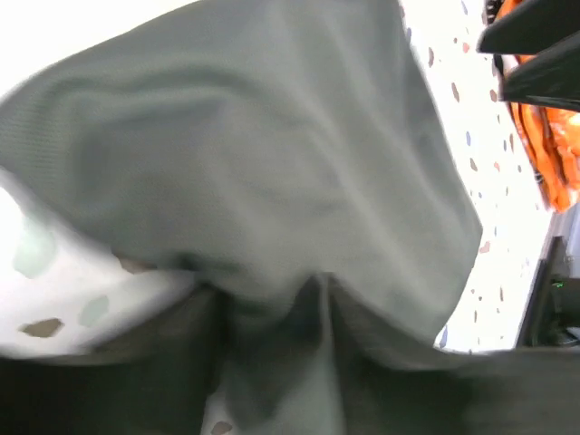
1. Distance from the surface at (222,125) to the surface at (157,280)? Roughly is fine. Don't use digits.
seven centimetres
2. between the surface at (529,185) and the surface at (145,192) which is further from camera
the surface at (529,185)
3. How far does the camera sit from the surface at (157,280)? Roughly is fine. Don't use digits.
fourteen centimetres
